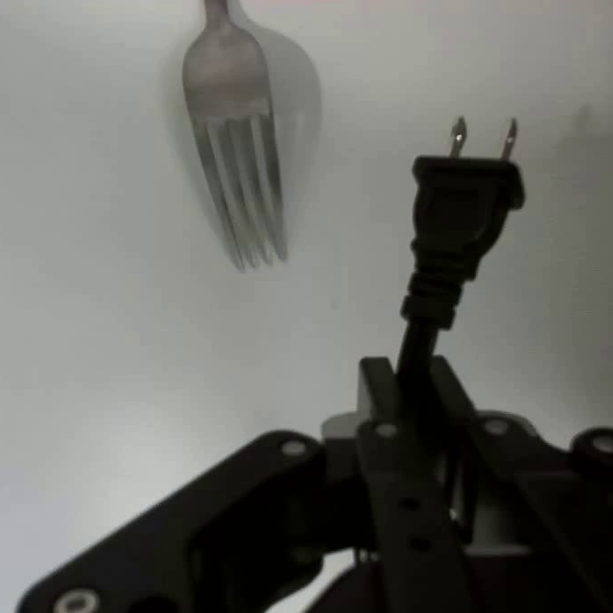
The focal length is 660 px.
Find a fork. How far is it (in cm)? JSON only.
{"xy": [229, 80], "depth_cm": 20.2}
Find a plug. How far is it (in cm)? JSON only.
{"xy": [462, 210], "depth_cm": 14.9}
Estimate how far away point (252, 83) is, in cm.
20.2
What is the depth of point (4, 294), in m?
0.220
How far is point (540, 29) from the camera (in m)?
0.216
